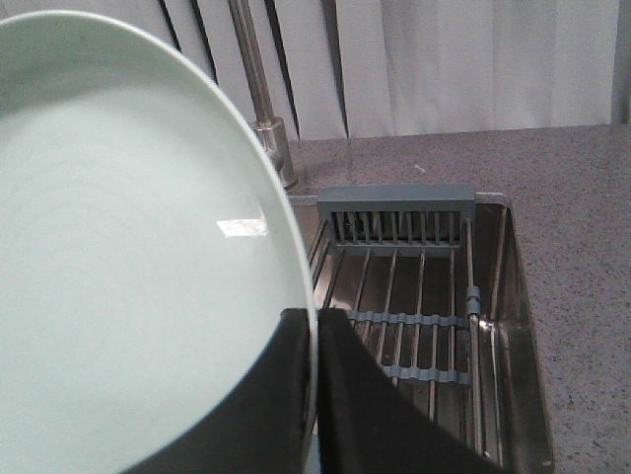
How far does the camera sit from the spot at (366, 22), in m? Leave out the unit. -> 0.667
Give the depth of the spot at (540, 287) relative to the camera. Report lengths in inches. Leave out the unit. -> 17.3
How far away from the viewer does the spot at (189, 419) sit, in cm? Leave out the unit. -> 14.0
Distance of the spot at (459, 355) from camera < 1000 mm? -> Yes
